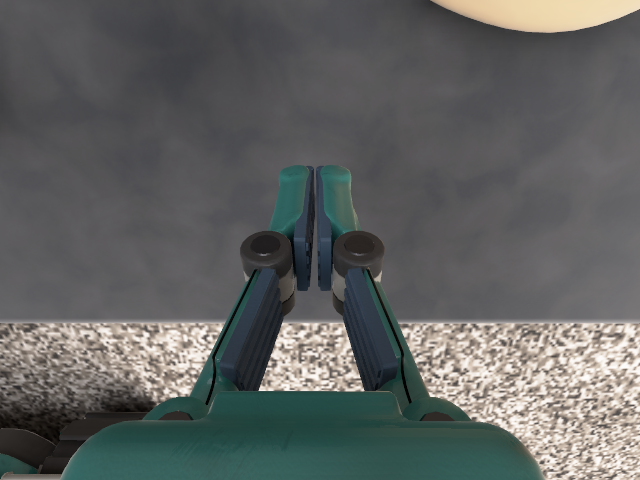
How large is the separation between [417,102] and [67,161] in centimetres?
26.1

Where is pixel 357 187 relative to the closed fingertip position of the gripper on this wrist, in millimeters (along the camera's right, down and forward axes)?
(31, -29, 138)

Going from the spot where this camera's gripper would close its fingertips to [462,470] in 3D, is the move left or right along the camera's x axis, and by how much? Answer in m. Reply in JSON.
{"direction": "right", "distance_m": 0.021}

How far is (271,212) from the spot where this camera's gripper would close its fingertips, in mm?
151

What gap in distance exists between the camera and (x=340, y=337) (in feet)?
1.296

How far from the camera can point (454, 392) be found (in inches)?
16.82

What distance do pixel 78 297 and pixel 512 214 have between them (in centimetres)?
37.6

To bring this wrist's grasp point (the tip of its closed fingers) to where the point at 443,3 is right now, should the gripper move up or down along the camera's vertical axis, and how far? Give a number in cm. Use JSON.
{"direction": "up", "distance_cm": 12.0}

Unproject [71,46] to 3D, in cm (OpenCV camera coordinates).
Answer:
(-16.5, -12.9, 23.6)

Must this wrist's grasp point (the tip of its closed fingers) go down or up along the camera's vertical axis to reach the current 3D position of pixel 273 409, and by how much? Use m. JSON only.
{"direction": "down", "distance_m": 0.039}

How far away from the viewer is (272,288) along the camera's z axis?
0.094 metres

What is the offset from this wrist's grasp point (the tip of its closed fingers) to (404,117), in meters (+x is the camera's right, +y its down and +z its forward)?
(0.062, -0.076, 0.116)

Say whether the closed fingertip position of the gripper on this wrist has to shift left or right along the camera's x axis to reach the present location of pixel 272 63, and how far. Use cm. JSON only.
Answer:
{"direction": "left", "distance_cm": 3.0}

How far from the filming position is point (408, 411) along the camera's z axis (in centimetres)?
6.7

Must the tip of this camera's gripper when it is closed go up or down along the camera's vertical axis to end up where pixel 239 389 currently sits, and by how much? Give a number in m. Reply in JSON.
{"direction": "down", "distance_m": 0.045}

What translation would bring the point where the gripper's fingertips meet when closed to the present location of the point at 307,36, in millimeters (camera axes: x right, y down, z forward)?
(-6, -122, 97)

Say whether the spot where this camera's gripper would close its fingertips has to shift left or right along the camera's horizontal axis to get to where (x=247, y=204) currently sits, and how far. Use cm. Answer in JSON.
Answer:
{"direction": "left", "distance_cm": 5.5}

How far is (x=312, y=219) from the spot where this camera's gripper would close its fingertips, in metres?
0.004

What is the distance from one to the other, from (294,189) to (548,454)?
0.556 meters

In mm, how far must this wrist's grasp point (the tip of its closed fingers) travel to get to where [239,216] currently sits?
161
